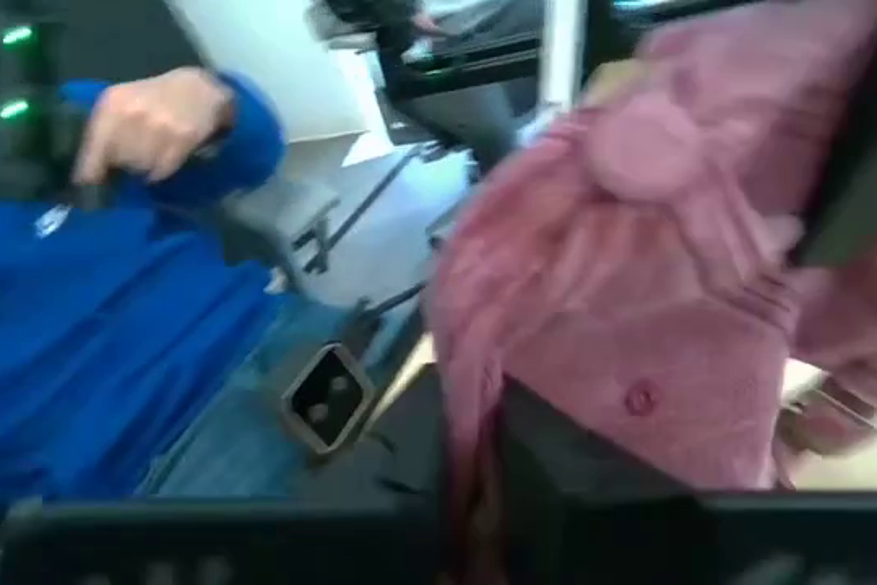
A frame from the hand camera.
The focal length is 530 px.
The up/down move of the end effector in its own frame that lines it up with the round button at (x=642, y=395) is 2 mm down.
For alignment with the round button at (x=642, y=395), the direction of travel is right.
